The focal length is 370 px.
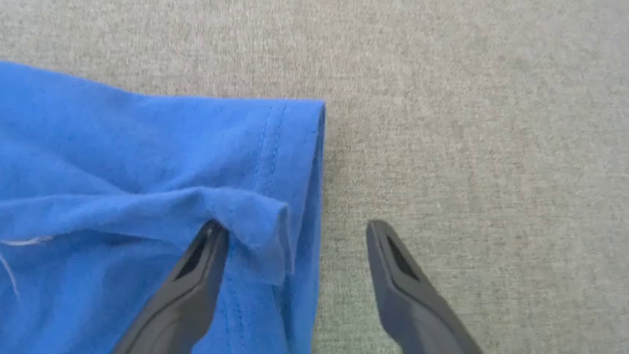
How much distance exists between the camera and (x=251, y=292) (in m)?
0.120

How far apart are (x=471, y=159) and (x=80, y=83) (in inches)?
6.36

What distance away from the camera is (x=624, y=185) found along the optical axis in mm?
168

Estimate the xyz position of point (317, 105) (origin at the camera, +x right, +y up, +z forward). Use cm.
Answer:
(0.1, 2.7, 13.7)

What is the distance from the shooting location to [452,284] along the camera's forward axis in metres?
0.140

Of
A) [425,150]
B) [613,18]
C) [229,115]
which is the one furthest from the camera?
[613,18]

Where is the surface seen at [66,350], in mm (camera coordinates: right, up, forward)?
(-79, -55, 110)

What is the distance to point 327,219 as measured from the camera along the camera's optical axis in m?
0.141

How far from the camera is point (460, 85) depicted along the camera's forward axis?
0.569 ft

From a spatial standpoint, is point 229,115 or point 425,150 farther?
point 425,150

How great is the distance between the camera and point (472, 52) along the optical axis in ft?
0.600

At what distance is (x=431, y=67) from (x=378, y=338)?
12.3cm

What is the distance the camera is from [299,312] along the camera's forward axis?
12.4 centimetres

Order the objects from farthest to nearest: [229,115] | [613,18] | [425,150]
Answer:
[613,18] > [425,150] > [229,115]

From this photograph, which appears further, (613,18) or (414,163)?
(613,18)

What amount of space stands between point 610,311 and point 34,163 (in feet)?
0.741

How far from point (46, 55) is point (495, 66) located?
20.8 centimetres

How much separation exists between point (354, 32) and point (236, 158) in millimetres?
93

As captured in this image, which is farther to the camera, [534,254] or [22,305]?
[534,254]

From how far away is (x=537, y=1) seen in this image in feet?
0.687

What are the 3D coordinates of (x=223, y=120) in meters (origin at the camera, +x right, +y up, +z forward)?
(-0.034, 0.021, 0.135)

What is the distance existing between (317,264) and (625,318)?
127mm

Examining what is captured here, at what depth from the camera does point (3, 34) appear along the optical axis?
0.510 feet
